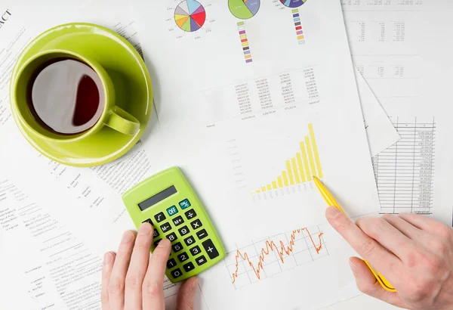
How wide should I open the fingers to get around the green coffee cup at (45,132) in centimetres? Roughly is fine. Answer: Approximately 8 cm.
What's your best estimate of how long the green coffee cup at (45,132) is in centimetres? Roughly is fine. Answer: Approximately 12 cm.
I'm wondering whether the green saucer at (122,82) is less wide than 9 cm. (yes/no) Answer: No.
